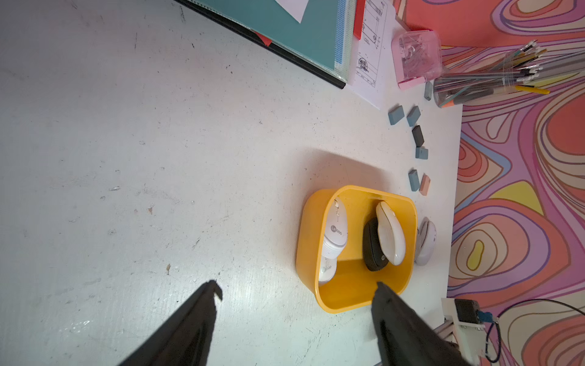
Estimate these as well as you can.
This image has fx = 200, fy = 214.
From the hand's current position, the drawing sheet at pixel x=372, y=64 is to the right.
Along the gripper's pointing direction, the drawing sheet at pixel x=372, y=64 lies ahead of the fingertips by 15.3 in.
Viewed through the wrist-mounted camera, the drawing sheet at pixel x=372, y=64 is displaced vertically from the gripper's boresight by 3.8 in up.
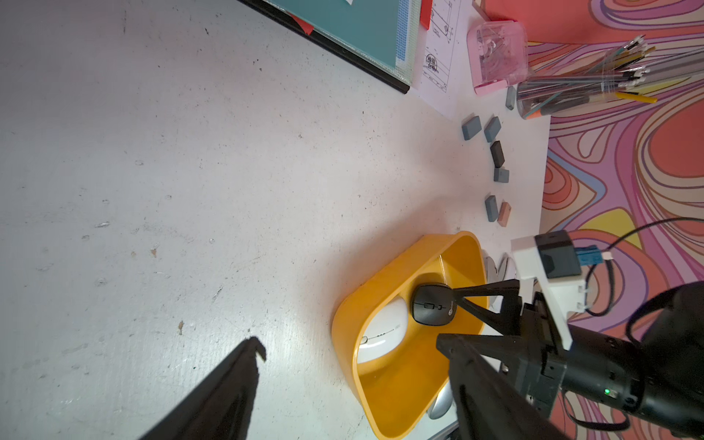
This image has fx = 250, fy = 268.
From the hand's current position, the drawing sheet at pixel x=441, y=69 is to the right.
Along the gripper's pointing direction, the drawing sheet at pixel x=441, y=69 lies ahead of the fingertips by 14.6 in.
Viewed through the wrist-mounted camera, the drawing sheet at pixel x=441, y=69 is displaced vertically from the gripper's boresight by 4.2 in up.
